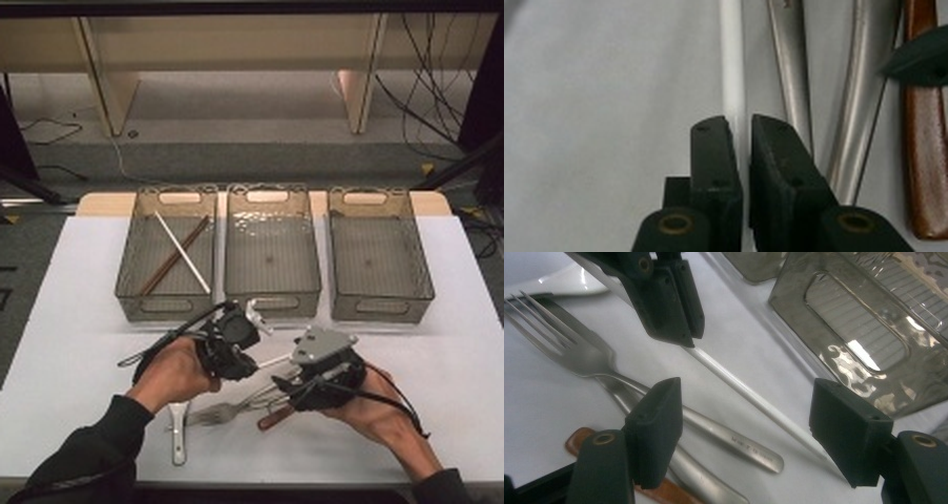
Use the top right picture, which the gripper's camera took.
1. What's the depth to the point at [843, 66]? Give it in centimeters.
About 15.7 cm.
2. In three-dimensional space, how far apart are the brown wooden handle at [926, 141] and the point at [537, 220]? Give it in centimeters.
Looks like 13.3 cm.
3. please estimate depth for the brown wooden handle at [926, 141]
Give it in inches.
Roughly 5.8 in.
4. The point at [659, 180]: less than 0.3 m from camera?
Yes
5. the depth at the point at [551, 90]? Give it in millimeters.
151 mm, roughly.
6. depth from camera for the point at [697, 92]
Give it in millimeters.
154 mm or so.
